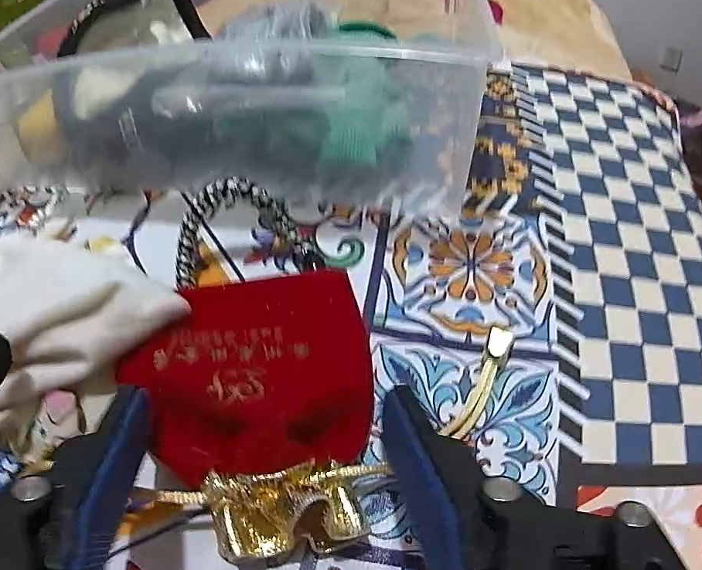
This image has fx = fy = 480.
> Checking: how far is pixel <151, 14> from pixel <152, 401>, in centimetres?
Roughly 22.9 centimetres.
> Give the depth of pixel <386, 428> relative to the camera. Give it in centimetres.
Its depth is about 11.4 centimetres.
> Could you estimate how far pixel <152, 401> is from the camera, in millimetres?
Close to 116 millimetres.
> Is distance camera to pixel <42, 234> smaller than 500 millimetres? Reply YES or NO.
YES
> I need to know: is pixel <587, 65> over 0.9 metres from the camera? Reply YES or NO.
NO
